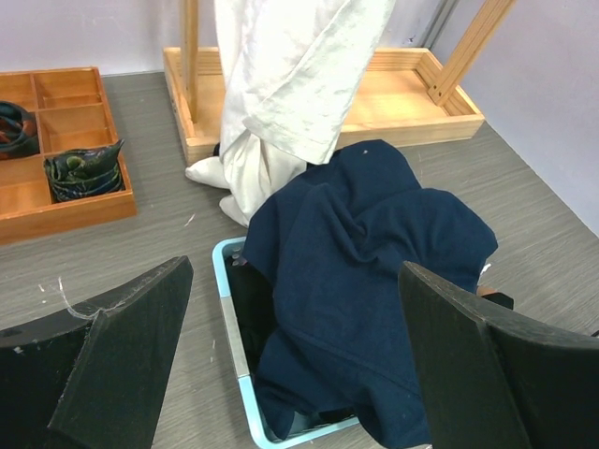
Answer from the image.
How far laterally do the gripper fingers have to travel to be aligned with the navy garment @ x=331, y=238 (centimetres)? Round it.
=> 3 to the right
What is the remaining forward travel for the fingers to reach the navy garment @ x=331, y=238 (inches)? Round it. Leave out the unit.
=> 4
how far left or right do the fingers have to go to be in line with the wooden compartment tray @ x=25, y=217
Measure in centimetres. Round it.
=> 31 to the left
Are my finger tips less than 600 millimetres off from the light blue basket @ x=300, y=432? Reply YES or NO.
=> YES
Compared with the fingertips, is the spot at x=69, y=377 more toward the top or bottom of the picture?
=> bottom
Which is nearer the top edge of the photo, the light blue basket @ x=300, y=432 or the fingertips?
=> the fingertips
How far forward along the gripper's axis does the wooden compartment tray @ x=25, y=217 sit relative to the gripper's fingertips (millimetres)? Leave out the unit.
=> 184
